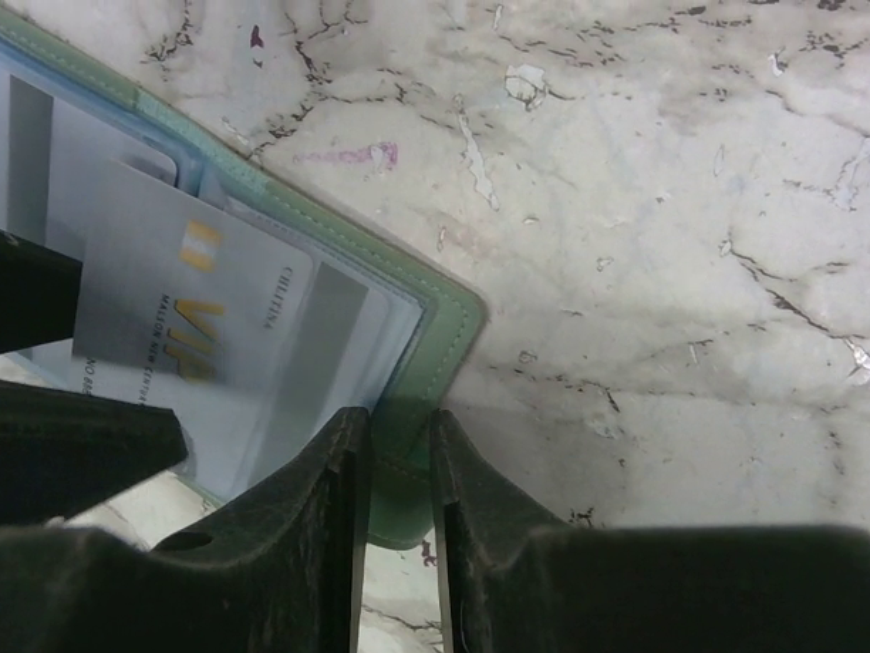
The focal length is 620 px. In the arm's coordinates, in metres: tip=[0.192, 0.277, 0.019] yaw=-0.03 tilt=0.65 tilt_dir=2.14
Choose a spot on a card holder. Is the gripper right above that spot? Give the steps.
Card holder: at (54, 121)
Spot straight below the gripper: (407, 414)
Gap right in the image ~ -0.102 m
Gap up in the image ~ 0.070 m
Image right, in the arm's axes = (cos(yaw), sin(yaw)) = (cos(-0.03), sin(-0.03)) = (1.000, -0.030)
Image up, in the arm's axes = (-sin(yaw), cos(yaw)) = (0.030, 1.000)
Move = gap right * image right + gap up * image up = -0.102 * (1.000, -0.030) + 0.070 * (0.030, 1.000) = (-0.100, 0.073) m
New position = tip + move = (0.192, 0.277) + (-0.100, 0.073) = (0.092, 0.350) m
Distance to move = sqrt((-0.100)**2 + 0.073**2) = 0.124 m
Lined up (within 0.02 m)? 0.124 >= 0.02, so no
